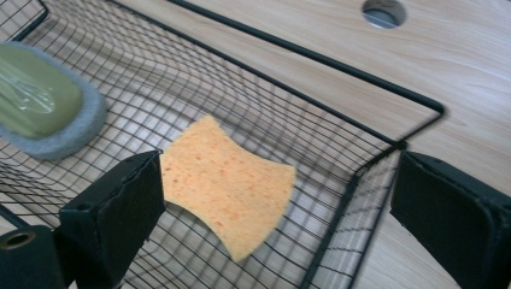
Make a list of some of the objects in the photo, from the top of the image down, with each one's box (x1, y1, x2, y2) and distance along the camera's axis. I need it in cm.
- black wire basket: [0, 0, 444, 288], 25.8 cm
- green scrubbing brush: [0, 42, 106, 160], 20.7 cm
- orange sponge: [161, 116, 295, 261], 18.7 cm

